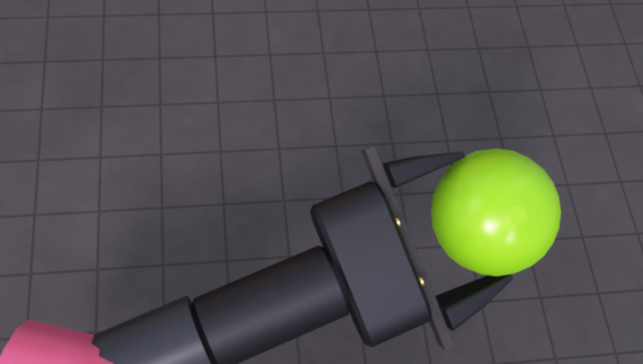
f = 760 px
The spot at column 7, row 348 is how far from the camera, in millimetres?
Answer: It's roughly 368 mm from the lens.
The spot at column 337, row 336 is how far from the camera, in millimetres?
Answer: It's roughly 521 mm from the lens.
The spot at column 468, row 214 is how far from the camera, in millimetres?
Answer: It's roughly 388 mm from the lens.
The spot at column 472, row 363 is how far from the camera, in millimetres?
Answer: It's roughly 521 mm from the lens.
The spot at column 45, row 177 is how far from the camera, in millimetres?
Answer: It's roughly 555 mm from the lens.
